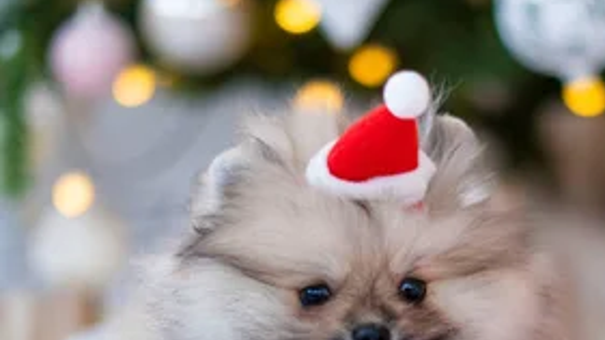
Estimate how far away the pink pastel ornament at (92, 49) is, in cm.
189.5
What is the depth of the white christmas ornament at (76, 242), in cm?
218.1
